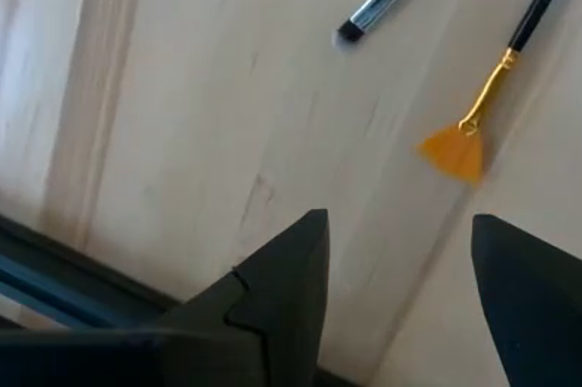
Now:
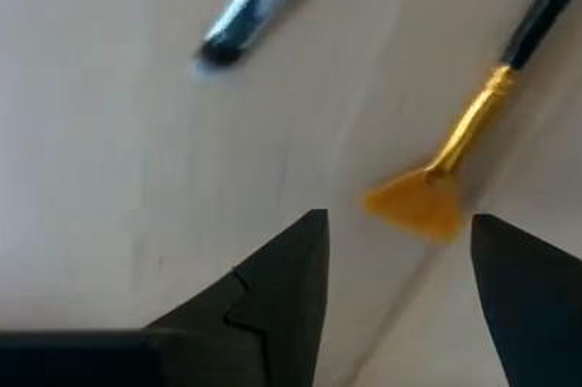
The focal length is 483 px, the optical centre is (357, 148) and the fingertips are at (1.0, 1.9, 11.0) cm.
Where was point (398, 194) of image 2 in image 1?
[441, 142]
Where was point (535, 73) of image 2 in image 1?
[528, 55]
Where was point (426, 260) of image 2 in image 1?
[462, 200]
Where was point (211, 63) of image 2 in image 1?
[344, 39]
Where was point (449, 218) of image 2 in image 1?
[477, 164]
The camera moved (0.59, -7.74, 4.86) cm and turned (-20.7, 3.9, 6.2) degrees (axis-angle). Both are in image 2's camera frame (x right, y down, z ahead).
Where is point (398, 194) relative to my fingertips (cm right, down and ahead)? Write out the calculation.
Match in image 1: (441, 142)
Lens distortion: small
With the camera's turn undone = (441, 142) rotated by (20.7, -3.9, -6.2) degrees = (401, -48)
Disparity in y = -48 - 194 = -242 px
Pixels from centre = -48 - 148 = -196 px
Depth = (focal length * move down - pixels from centre * move ahead) / disparity = (483 * (-7.74) - (-196) * 4.86) / (-242) = (-3738.42 - (-952.56)) / (-242) = -2785.86 / (-242) = 11.5 cm
Right of the camera = (x - centre x) * depth / focal length = (398 - 357) * 11.5 / 483 = 1.0 cm
Down from the camera = (y - centre y) * depth / focal length = (194 - 148) * 11.5 / 483 = 1.1 cm
From the fingertips = (right, down, depth) - fingertips = (1.0, 1.1, 11.5) - (1.0, 1.9, 11.0) = (0.0, -0.8, 0.5) cm
Would the fingertips close on that exact spot? maybe
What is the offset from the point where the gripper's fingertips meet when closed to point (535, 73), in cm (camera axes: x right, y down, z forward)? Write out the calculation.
Match in image 1: (528, 55)
Lens distortion: small
With the camera's turn undone = (528, 55) rotated by (20.7, -3.9, -6.2) degrees = (493, -164)
Disparity in y = -164 - 73 = -237 px
Pixels from centre = -164 - 148 = -312 px
Depth = (focal length * move down - pixels from centre * move ahead) / disparity = (483 * (-7.74) - (-312) * 4.86) / (-237) = (-3738.42 - (-1516.32)) / (-237) = -2222.1 / (-237) = 9.4 cm
Right of the camera = (x - centre x) * depth / focal length = (535 - 357) * 9.4 / 483 = 3.5 cm
Down from the camera = (y - centre y) * depth / focal length = (73 - 148) * 9.4 / 483 = -1.5 cm
From the fingertips = (right, down, depth) - fingertips = (3.5, -1.5, 9.4) - (1.0, 1.9, 11.0) = (2.5, -3.4, -1.6) cm
Would the fingertips close on that exact spot? no
